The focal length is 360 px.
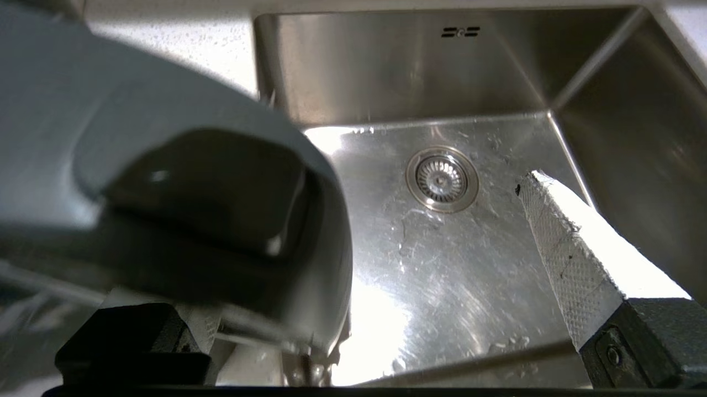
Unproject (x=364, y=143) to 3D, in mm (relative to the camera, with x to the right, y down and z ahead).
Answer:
(12, -95, 557)

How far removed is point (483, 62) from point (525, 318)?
350mm

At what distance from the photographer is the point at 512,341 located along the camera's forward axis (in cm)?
47.1

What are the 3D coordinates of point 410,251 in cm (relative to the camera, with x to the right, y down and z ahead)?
(7.5, 6.5, 50.2)

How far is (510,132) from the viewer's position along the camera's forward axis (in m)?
0.580

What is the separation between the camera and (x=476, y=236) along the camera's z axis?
51.4cm

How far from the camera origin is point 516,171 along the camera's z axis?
55.5cm

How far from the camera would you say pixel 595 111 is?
52.1 centimetres

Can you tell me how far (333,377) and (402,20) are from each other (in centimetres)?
42.8

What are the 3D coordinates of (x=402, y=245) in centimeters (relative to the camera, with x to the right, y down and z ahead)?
(6.5, 5.8, 50.4)

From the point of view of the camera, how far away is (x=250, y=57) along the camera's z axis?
0.329 metres

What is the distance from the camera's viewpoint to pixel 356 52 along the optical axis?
428mm

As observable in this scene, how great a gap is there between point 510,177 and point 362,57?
11.43 inches

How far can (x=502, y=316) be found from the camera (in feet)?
1.587

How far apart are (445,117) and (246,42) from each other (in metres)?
0.345

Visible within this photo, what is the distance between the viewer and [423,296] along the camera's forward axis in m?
0.483

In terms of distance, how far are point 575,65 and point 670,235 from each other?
0.843 feet

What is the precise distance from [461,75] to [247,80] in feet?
1.007
